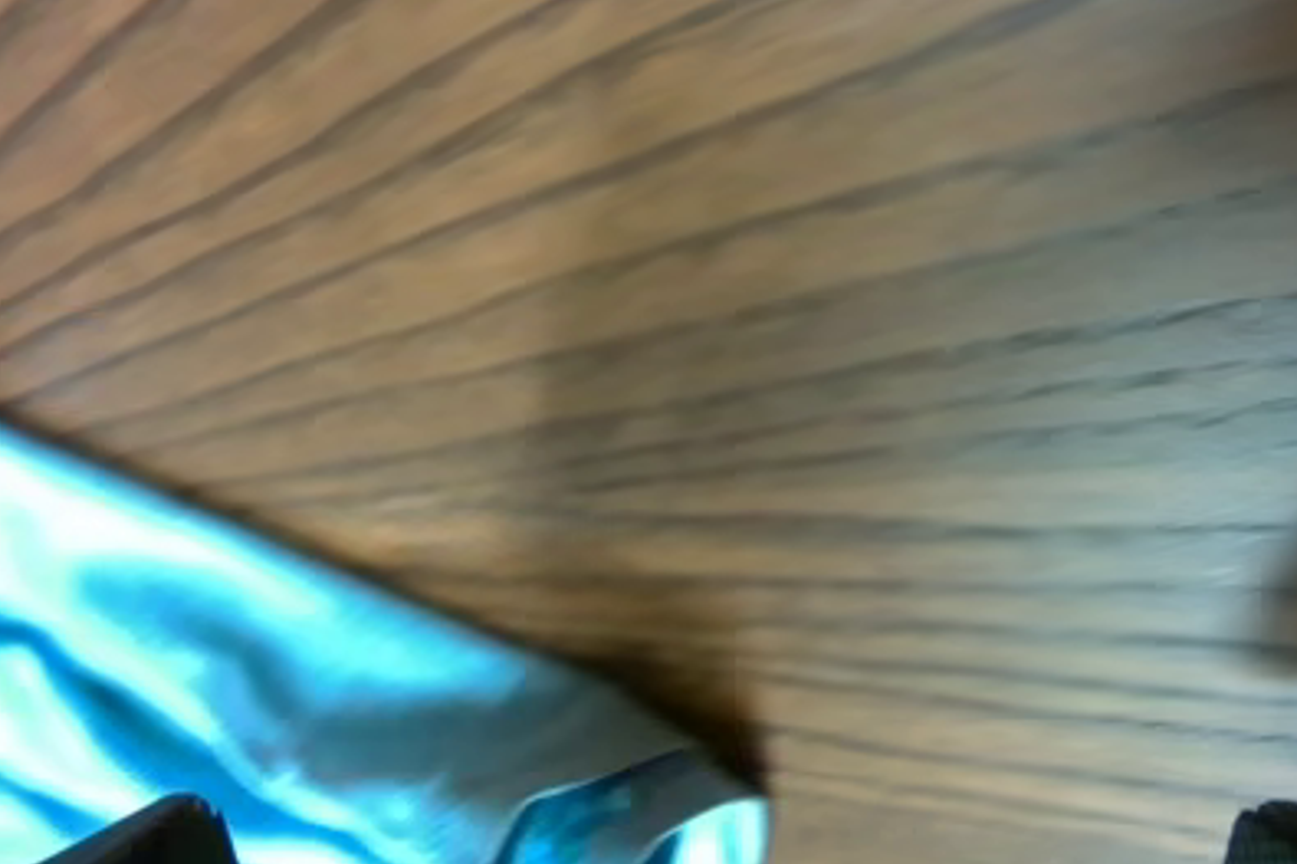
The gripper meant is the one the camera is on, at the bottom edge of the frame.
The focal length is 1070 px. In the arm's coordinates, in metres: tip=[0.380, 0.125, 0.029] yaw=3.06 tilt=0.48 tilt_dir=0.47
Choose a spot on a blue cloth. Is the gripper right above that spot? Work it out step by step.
Blue cloth: at (8, 648)
Where the gripper would land: (859, 586)
Gap right in the picture ≈ -0.160 m
Gap up in the picture ≈ -0.067 m
Picture right, in the arm's axes = (cos(yaw), sin(yaw)) = (cos(3.06), sin(3.06)) = (-0.997, 0.082)
Picture up, in the arm's axes = (-sin(yaw), cos(yaw)) = (-0.082, -0.997)
Move = gap right × picture right + gap up × picture up = -0.160 × (-0.997, 0.082) + (-0.067) × (-0.082, -0.997) = (0.165, 0.054) m
Target = tip + move = (0.380, 0.125) + (0.165, 0.054) = (0.545, 0.179) m
Distance to move = √(0.165² + 0.054²) = 0.174 m
Lined up (within 0.02 m)? 0.174 ≥ 0.02, so no
